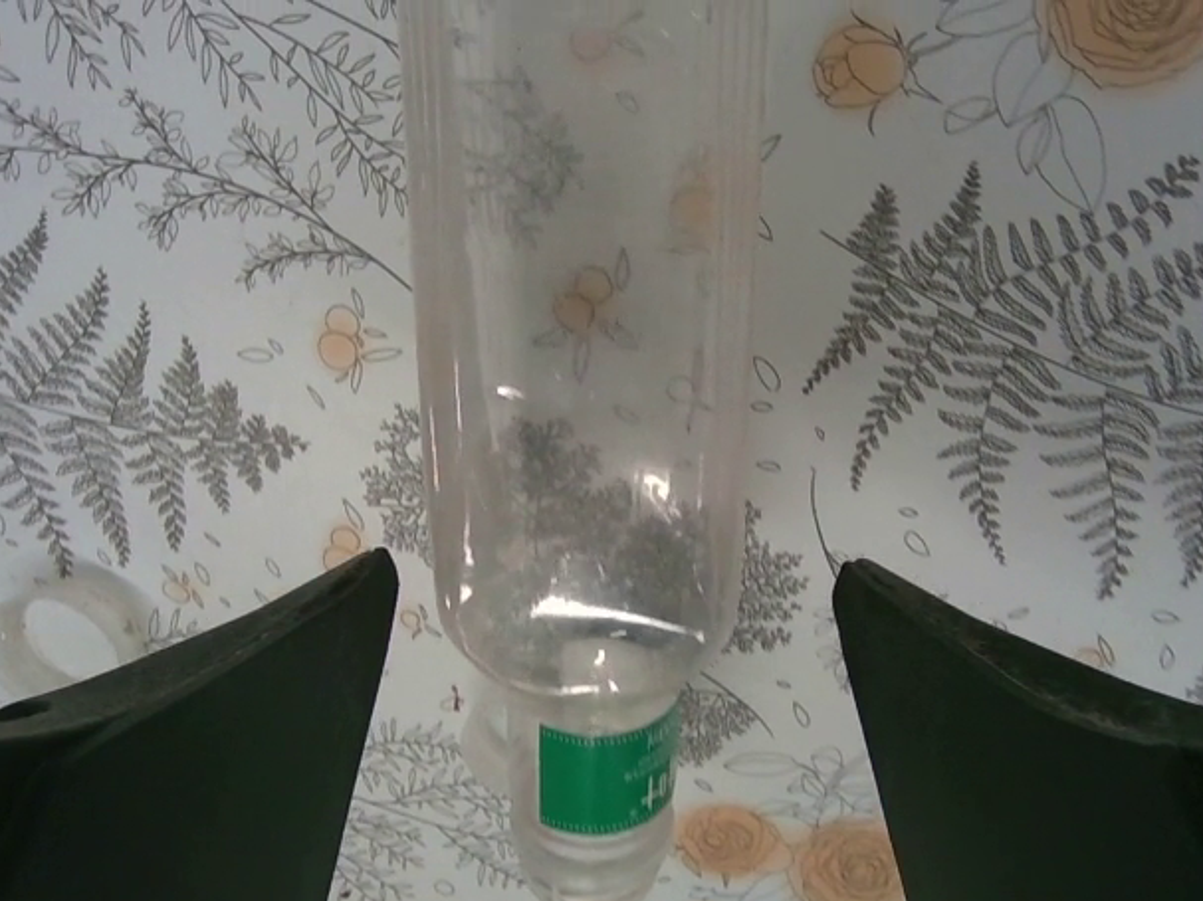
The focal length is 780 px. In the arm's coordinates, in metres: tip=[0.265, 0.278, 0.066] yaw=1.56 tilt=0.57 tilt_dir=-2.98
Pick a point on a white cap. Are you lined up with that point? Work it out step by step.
White cap: pixel (44, 644)
Going straight down, the gripper lands at: (638, 482)
Offset right in the image ≈ -0.180 m
Offset up in the image ≈ -0.059 m
Image right, in the arm's axes = (cos(yaw), sin(yaw)) = (cos(1.56), sin(1.56)) = (0.011, 1.000)
Image up, in the arm's axes = (-sin(yaw), cos(yaw)) = (-1.000, 0.011)
Move = offset right · image right + offset up · image up = -0.180 · (0.011, 1.000) + (-0.059) · (-1.000, 0.011) = (0.057, -0.181) m
Goal = tip + move = (0.265, 0.278) + (0.057, -0.181) = (0.322, 0.097) m
Distance to move = √(0.057² + (-0.181)²) = 0.190 m
Lined up (within 0.02 m)? 0.190 ≥ 0.02, so no
